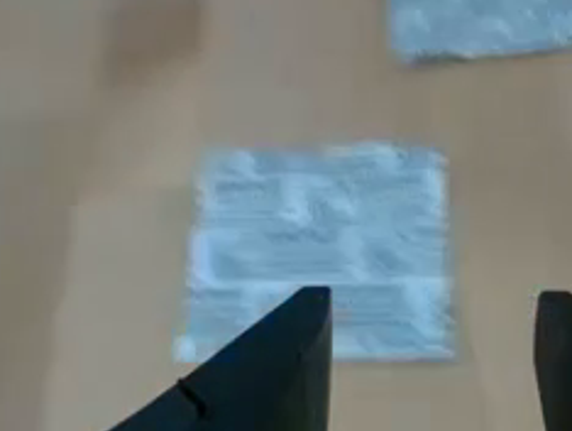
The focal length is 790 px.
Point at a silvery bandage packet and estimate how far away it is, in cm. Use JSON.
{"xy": [316, 216], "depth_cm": 28.3}
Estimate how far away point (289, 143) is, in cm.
30.6
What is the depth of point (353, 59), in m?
0.33
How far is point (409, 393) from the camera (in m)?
0.24
